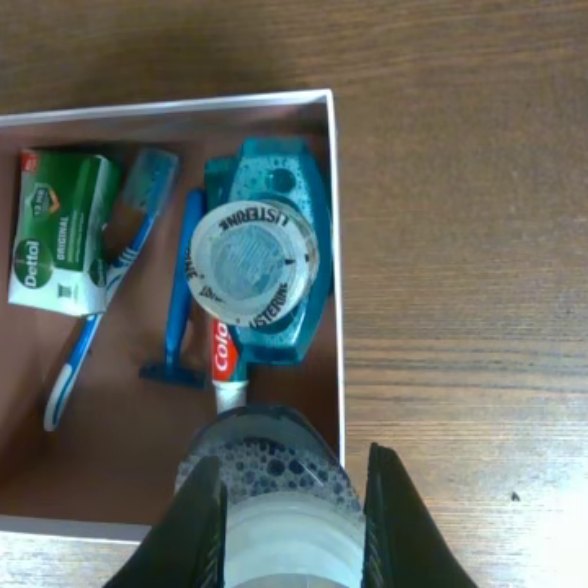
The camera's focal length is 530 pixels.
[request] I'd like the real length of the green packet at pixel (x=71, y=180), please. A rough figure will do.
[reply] ~9 cm.
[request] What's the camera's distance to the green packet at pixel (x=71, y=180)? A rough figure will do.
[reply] ~28 cm.
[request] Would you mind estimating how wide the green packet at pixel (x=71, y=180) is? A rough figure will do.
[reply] ~5 cm.
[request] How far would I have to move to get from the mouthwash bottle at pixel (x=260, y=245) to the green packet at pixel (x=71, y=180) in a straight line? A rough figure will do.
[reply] ~19 cm.
